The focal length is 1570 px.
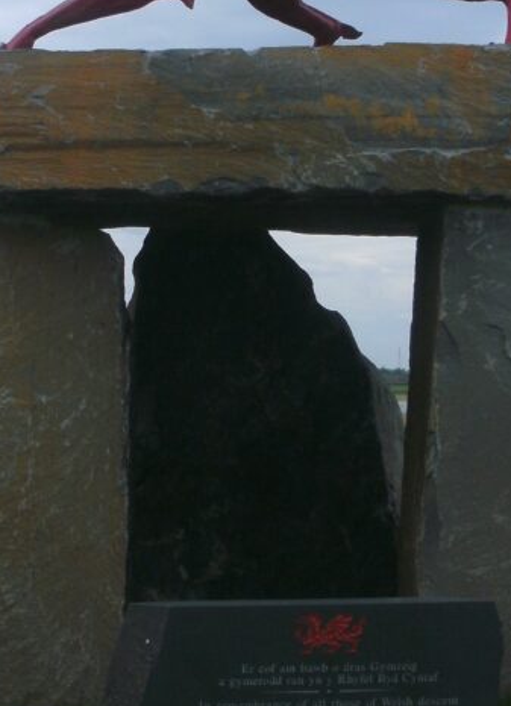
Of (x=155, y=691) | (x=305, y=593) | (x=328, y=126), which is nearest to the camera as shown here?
(x=155, y=691)

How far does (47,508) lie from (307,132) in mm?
1639

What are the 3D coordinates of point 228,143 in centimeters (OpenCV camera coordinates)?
(-10, -76, 563)

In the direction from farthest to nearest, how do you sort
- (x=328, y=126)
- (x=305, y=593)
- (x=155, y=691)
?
(x=305, y=593)
(x=328, y=126)
(x=155, y=691)

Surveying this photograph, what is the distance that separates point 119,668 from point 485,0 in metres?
2.96

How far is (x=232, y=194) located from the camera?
18.5 feet

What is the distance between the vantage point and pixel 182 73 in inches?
223

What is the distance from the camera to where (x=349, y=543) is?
23.1 ft

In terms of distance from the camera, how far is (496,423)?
5.76 metres

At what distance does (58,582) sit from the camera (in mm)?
5670

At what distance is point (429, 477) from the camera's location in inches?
226

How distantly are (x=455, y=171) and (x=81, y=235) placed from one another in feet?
4.62

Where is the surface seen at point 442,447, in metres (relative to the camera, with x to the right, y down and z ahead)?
(0.68, 0.34, 5.74)

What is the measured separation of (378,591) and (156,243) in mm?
1861

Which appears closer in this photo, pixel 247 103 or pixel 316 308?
pixel 247 103

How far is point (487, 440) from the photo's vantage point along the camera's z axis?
18.9 ft

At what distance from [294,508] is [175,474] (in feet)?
1.84

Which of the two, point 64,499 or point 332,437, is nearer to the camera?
point 64,499

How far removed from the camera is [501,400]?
227 inches

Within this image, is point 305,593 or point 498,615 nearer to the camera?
point 498,615

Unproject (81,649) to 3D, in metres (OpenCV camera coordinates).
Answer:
(-0.62, 1.06, 5.70)

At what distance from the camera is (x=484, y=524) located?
5730 millimetres

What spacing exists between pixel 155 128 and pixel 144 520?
211 cm
